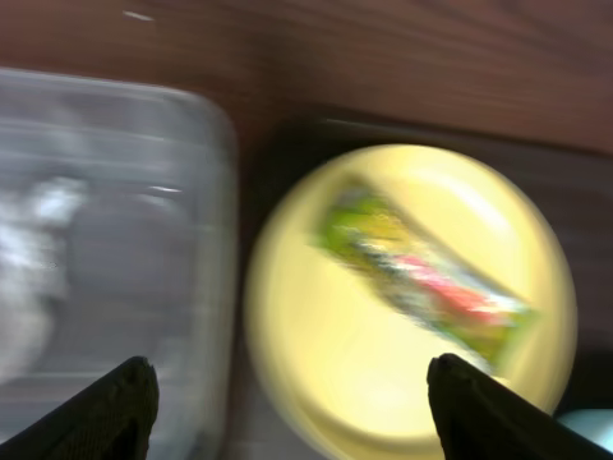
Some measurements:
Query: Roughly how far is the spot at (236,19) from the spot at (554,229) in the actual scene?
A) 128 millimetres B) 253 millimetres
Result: B
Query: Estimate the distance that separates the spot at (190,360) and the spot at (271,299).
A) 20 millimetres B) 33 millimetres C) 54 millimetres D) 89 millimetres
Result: C
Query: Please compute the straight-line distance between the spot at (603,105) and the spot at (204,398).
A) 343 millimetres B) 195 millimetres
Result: A
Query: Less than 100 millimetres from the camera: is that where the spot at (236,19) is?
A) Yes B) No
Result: B
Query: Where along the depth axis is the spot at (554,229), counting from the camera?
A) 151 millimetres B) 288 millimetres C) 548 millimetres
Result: B
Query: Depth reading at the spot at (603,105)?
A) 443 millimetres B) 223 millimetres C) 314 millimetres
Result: C
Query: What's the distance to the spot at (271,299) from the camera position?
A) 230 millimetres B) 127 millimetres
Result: A
